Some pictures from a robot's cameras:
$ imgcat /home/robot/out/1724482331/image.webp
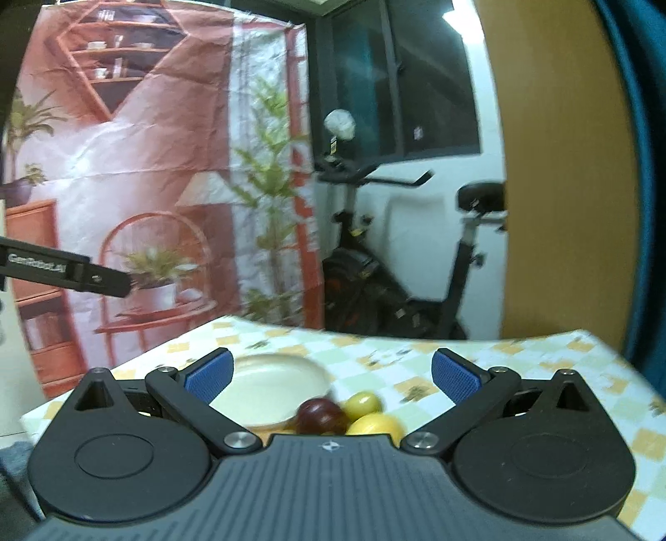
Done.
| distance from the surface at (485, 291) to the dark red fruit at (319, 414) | 113.2 cm. |
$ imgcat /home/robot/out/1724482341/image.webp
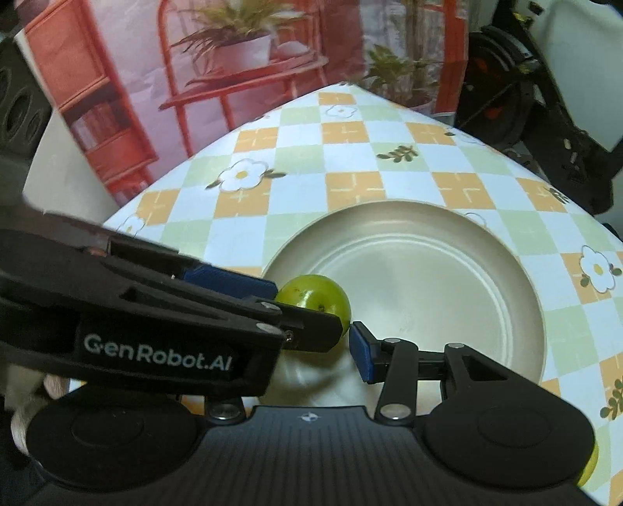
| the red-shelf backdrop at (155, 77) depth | 53.2 cm. |
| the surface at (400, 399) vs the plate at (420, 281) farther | The plate at (420, 281). |
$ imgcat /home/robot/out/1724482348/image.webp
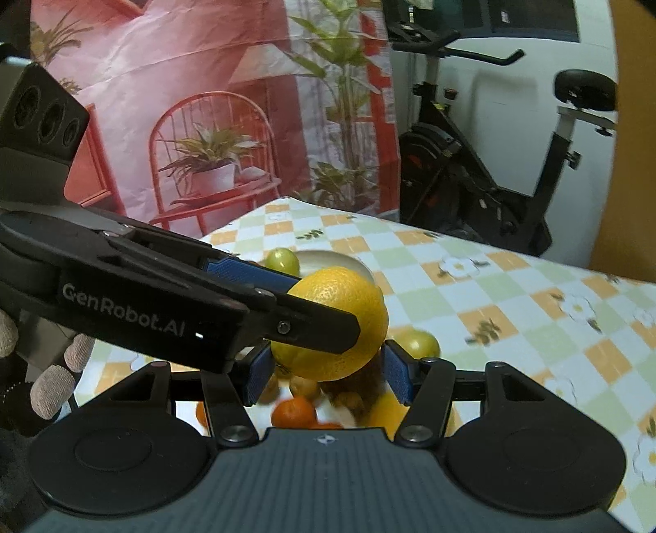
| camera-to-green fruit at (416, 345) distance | 23.6 cm. |
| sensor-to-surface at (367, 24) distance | 82.7 cm. |
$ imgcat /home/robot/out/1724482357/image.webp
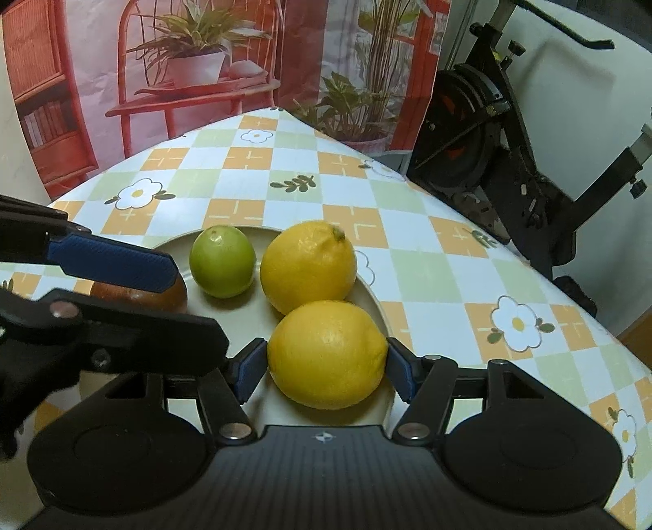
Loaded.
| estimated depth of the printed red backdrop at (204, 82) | 59.8 cm. |
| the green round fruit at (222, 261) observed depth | 17.4 cm. |
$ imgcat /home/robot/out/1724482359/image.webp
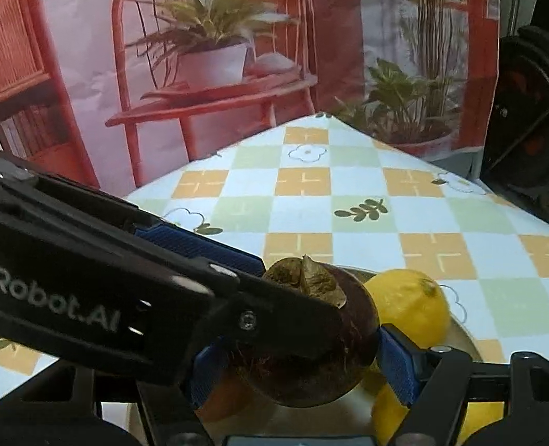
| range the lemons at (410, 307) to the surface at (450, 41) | 84.7 cm. |
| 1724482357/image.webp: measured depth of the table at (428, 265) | 24.7 cm. |
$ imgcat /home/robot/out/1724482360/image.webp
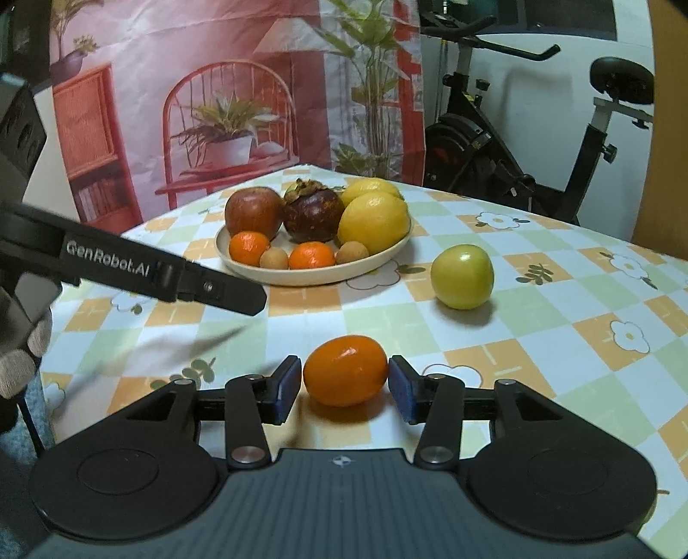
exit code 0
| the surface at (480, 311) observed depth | 21.7 cm. |
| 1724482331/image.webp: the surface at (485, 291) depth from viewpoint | 120.1 cm. |
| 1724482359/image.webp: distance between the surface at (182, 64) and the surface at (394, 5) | 46.5 cm. |
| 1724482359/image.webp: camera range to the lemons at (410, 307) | 16.3 cm. |
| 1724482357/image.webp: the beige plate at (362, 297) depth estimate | 18.7 cm. |
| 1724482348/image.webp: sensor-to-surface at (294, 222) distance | 56.9 cm. |
